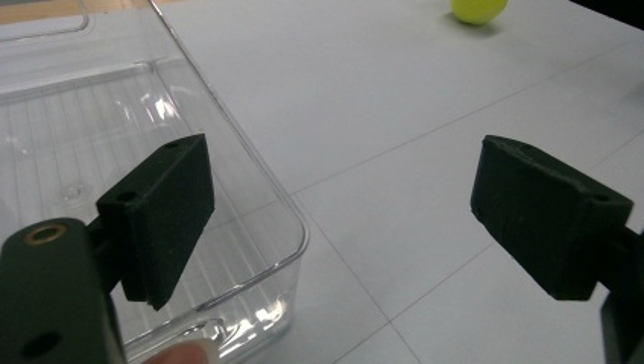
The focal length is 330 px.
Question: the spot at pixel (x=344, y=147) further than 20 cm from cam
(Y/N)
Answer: Y

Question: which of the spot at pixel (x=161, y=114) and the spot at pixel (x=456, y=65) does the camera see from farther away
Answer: the spot at pixel (x=456, y=65)

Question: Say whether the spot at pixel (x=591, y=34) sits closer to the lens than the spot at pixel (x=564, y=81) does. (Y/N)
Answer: N

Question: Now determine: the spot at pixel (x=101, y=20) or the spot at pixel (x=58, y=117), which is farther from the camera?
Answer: I think the spot at pixel (x=101, y=20).

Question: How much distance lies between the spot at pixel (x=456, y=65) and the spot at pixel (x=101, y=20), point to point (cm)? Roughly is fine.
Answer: The distance is about 36 cm.

